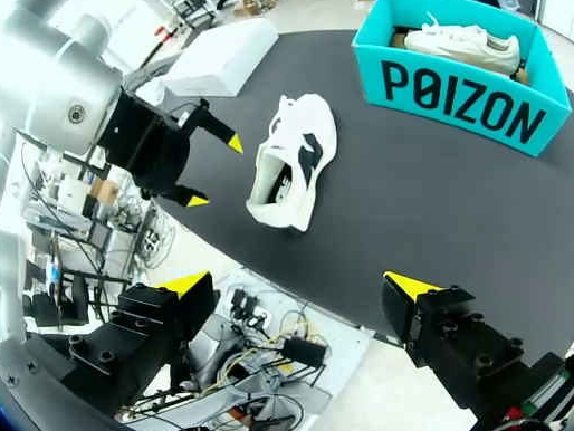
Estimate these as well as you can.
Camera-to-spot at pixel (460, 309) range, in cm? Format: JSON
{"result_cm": 6.3}
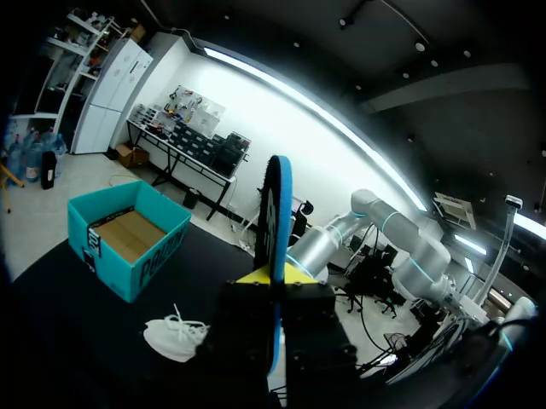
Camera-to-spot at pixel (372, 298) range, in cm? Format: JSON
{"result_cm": 348.7}
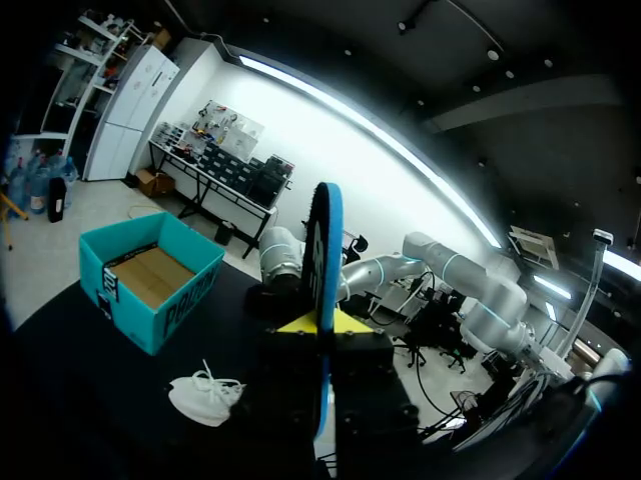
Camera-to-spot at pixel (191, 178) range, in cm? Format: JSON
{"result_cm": 295.9}
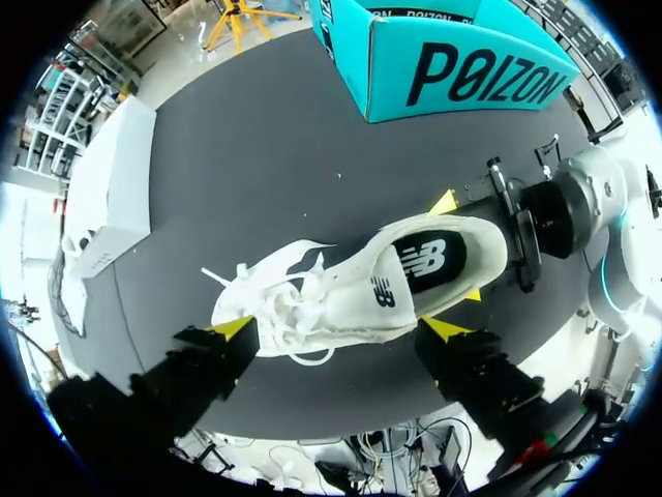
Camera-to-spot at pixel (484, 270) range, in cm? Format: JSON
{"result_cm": 13.9}
